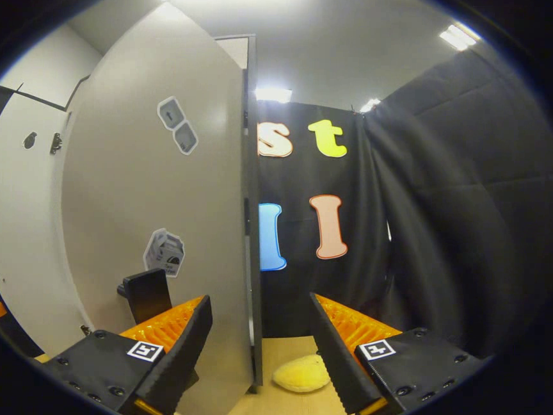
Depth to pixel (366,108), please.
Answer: ~114.5 cm
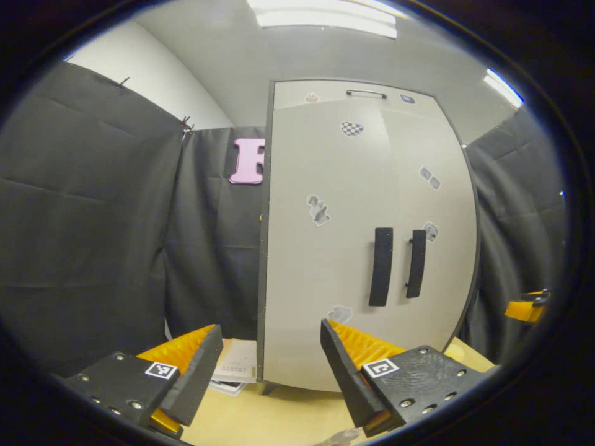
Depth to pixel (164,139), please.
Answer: ~97.2 cm
